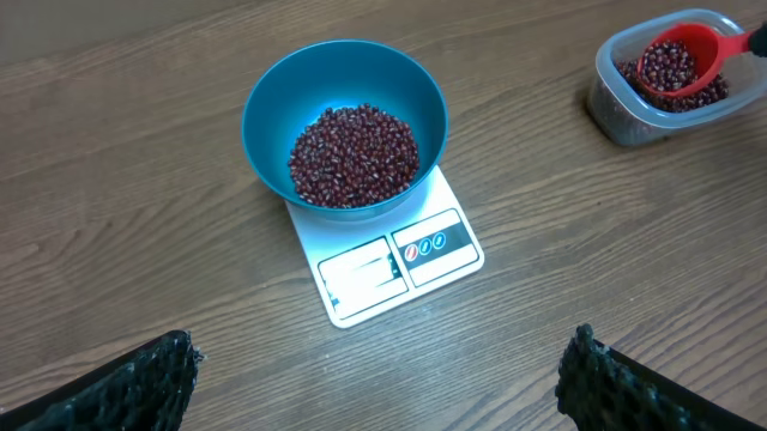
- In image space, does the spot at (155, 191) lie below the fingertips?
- No
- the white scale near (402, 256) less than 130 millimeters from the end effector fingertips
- No
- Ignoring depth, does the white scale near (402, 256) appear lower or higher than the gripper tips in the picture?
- Higher
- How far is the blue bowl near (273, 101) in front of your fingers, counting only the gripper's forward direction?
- 284 millimeters
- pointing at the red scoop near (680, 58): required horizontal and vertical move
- 289 millimeters right, 46 millimeters up
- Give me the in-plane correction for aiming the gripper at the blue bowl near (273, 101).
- 99 millimeters left, 12 millimeters up
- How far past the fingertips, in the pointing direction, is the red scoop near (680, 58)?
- 338 millimeters
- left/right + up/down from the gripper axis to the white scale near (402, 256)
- 15 millimeters right, 118 millimeters down
